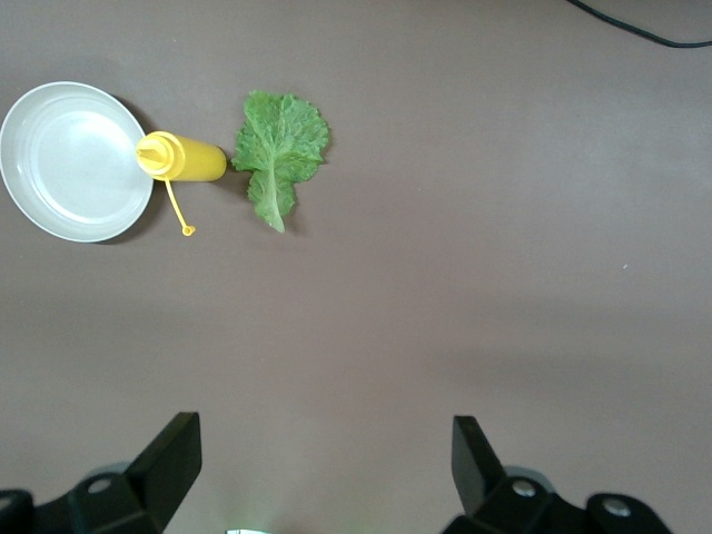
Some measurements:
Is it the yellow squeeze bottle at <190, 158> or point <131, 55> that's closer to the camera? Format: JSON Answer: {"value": "yellow squeeze bottle at <190, 158>"}
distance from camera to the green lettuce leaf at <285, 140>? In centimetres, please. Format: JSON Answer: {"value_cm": 53.7}
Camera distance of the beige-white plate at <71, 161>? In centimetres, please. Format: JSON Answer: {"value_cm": 56.1}
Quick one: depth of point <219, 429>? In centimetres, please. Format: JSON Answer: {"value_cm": 64.0}
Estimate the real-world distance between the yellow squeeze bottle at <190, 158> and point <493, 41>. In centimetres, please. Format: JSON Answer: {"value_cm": 38.4}
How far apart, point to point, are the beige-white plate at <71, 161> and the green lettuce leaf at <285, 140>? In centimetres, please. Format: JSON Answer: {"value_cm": 28.8}
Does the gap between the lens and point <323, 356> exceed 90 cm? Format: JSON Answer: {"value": false}
